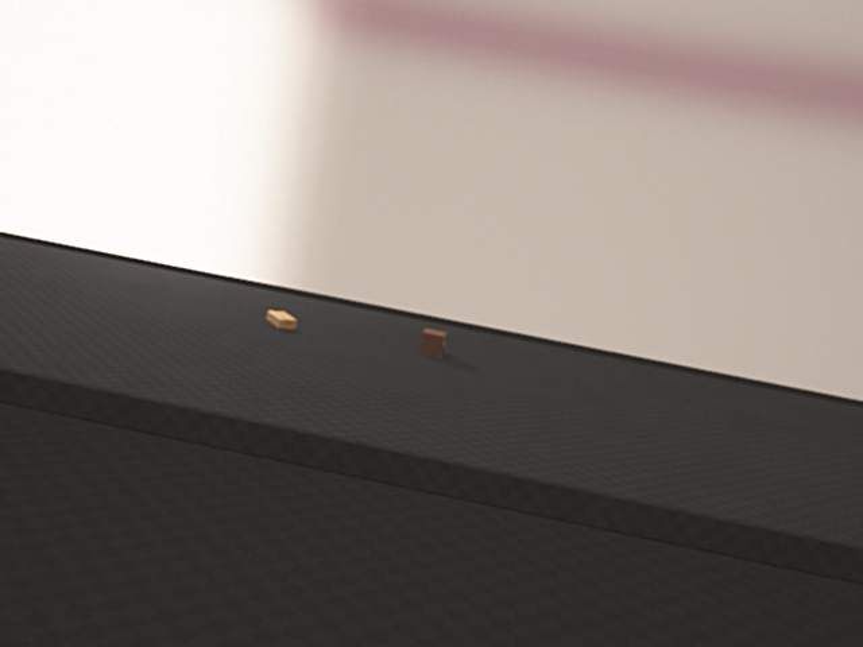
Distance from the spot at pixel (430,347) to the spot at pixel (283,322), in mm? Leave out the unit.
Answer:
167
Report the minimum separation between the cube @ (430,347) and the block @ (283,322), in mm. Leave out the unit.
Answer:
142
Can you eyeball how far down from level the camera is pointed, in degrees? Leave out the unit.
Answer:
11
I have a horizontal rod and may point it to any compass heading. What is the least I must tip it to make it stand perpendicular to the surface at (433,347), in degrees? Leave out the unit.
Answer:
0
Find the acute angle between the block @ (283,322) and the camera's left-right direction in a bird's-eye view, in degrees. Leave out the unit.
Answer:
59
